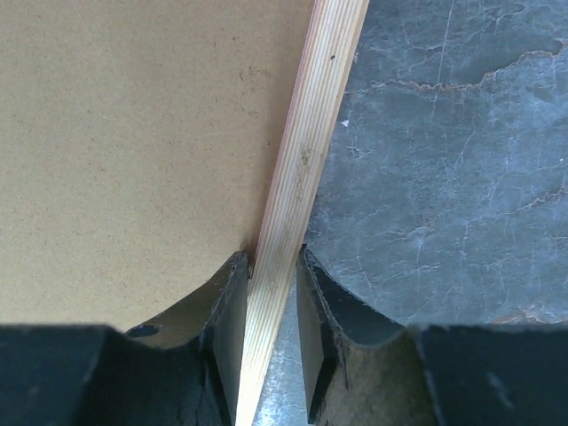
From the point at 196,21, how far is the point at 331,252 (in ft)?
0.336

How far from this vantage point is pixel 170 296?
16.7 cm

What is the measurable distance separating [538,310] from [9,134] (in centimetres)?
23.9

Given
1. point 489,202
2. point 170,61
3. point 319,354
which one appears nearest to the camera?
point 319,354

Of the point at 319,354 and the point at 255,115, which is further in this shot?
the point at 255,115

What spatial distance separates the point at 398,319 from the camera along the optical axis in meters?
0.180

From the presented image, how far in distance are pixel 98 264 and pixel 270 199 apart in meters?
0.079

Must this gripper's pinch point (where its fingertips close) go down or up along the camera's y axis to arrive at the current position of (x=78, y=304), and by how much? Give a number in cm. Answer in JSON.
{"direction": "down", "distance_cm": 2.3}

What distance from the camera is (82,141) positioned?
140mm

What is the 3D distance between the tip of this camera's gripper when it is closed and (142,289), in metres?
0.060

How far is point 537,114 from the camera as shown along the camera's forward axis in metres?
0.151

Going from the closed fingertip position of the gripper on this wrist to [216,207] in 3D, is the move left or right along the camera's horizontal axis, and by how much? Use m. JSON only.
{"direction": "left", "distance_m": 0.021}

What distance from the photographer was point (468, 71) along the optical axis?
0.144 metres

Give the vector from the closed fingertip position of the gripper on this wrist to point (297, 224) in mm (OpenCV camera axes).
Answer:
(11, -13, -2)

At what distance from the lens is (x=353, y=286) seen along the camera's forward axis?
0.563 feet

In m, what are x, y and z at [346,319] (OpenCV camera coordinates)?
(0.013, 0.022, 0.080)

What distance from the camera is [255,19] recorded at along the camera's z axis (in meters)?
0.130

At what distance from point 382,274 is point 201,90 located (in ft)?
0.354

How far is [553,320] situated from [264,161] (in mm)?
160

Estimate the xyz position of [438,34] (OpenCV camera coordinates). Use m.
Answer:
(0.055, -0.064, 0.138)

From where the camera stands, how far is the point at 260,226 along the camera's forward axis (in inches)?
6.10

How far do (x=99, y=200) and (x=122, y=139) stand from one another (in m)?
0.027

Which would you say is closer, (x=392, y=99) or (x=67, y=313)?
(x=392, y=99)

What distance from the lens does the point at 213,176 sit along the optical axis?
0.486 ft

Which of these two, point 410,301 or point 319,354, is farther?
point 410,301

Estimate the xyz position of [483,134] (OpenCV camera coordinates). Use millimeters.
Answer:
(78, -31, 152)

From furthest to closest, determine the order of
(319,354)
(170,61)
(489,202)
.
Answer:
(489,202) > (170,61) > (319,354)
